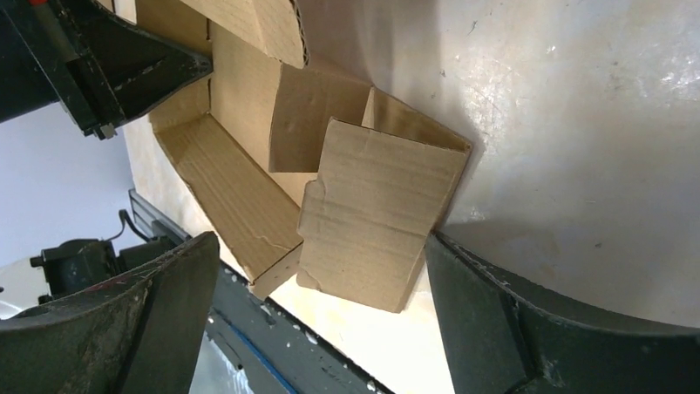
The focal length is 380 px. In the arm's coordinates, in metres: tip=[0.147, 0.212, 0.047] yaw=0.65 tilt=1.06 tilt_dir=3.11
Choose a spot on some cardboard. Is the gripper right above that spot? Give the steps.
Cardboard: pixel (379, 193)
Going straight down, the gripper lands at: (333, 235)
Error right in the picture: about 0.015 m
Error up in the picture: about 0.020 m
Picture right, in the arm's axes = (cos(yaw), sin(yaw)) = (cos(0.65), sin(0.65)) = (0.796, 0.605)
Picture up, in the arm's axes = (-sin(yaw), cos(yaw)) = (-0.605, 0.796)
Move = error right * picture right + error up * picture up = 0.015 * (0.796, 0.605) + 0.020 * (-0.605, 0.796) = (0.000, 0.025) m
Target = tip + move = (0.147, 0.212) + (0.000, 0.025) = (0.147, 0.237) m
Length of the move = sqrt(0.000^2 + 0.025^2) = 0.025 m
Lined up (within 0.02 m)? 0.025 >= 0.02, so no
